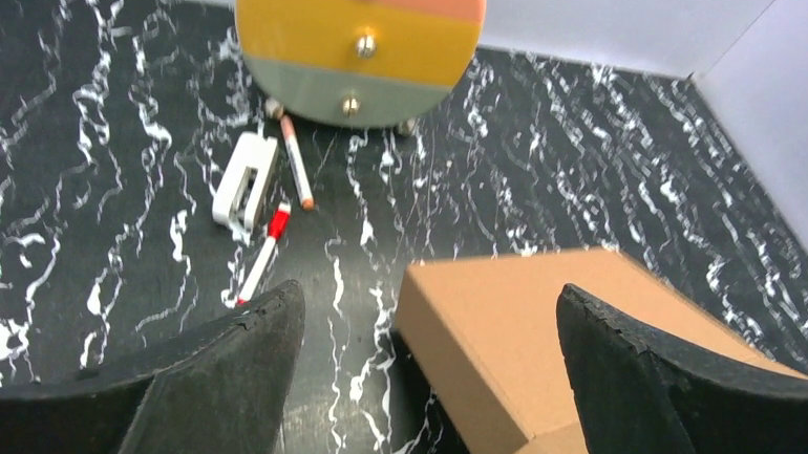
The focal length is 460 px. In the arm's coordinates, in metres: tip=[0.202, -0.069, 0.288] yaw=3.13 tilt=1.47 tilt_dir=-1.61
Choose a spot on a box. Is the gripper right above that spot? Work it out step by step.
Box: at (476, 303)
Where the gripper would land: (322, 431)
Error right in the image: about 0.095 m
Error up in the image: about 0.084 m
Image right, in the arm's axes = (cos(yaw), sin(yaw)) = (cos(3.13), sin(3.13)) = (-1.000, 0.012)
Image up, in the arm's axes = (-sin(yaw), cos(yaw)) = (-0.012, -1.000)
Move = error right * image right + error up * image up = 0.095 * (-1.000, 0.012) + 0.084 * (-0.012, -1.000) = (-0.096, -0.083) m
Goal = tip + move = (0.202, -0.069) + (-0.096, -0.083) = (0.106, -0.152) m
Distance to move = sqrt((-0.096)^2 + (-0.083)^2) = 0.127 m
Lined up (within 0.02 m)? 0.127 >= 0.02, so no
